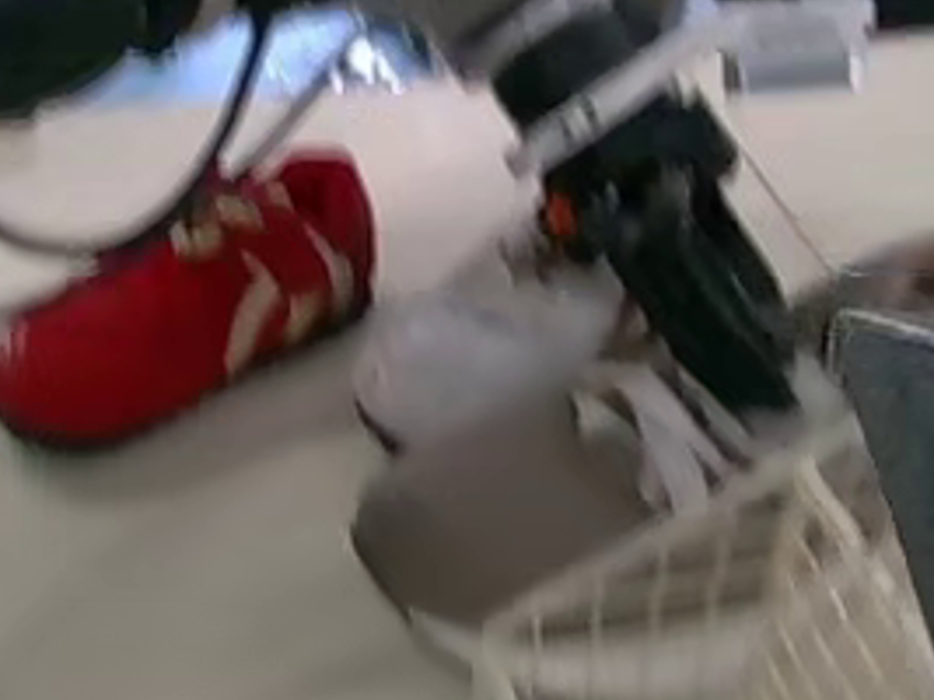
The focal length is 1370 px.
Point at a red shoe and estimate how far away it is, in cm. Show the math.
Position in the image: (271, 264)
Opposite edges: (151, 245), (225, 388)
Span in the image = sqrt((225 - 151)**2 + (388 - 245)**2) = 161 px
Real span ~ 5.7 cm
Depth = focal length * real span / span in the image = 1370 * 5.7 / 161 = 48.5 cm
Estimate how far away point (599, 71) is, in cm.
41.9
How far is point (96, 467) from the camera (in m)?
0.477
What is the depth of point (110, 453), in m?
0.482
